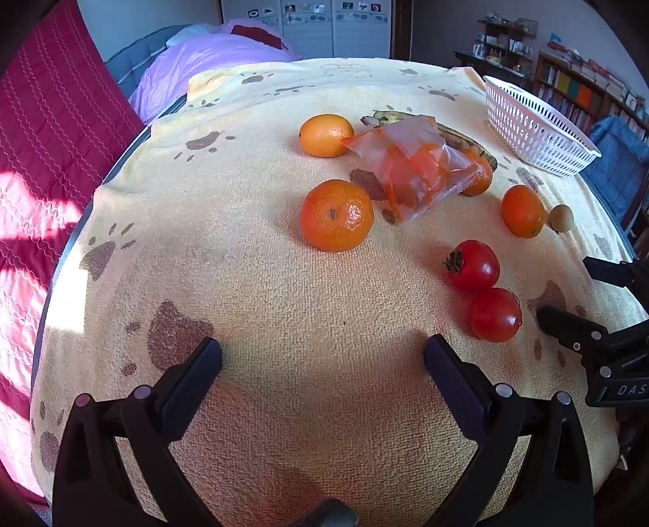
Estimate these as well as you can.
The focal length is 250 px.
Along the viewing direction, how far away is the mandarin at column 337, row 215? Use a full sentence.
The range from the camera to the mandarin at column 337, row 215 is 4.8 inches.
